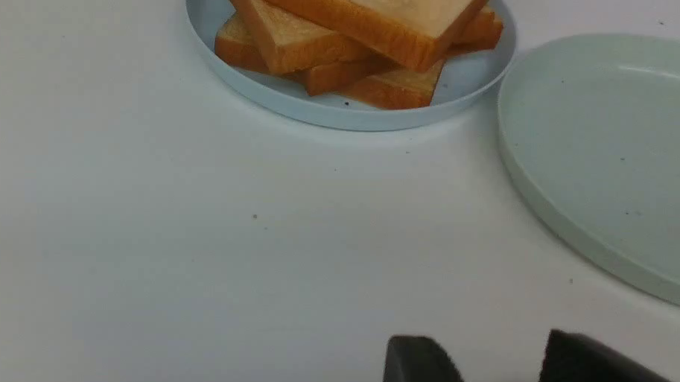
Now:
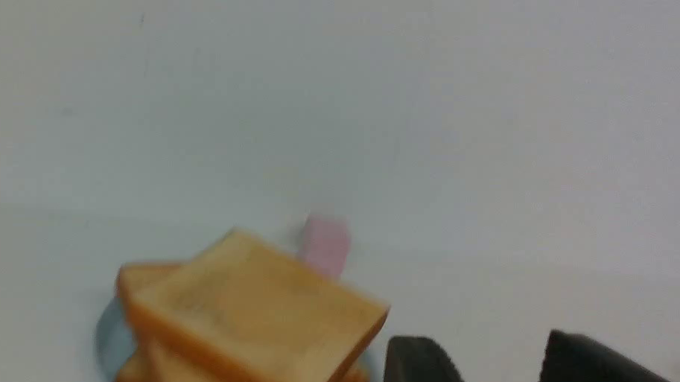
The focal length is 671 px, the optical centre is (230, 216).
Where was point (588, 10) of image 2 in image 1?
out of view
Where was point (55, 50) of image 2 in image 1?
out of view
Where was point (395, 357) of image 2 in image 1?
on the gripper
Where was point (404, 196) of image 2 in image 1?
out of view
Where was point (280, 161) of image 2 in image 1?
out of view
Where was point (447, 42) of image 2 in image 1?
out of view
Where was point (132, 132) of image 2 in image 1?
out of view
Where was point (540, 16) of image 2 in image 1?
out of view
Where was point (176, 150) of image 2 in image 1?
out of view
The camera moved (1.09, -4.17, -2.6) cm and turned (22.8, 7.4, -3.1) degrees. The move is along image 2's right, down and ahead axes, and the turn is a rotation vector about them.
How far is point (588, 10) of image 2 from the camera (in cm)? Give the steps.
In image 1: out of view, so can't triangulate
Depth by eye: about 55.0 cm
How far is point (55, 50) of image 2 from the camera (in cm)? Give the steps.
In image 1: out of view, so can't triangulate
Depth by eye: about 51.5 cm
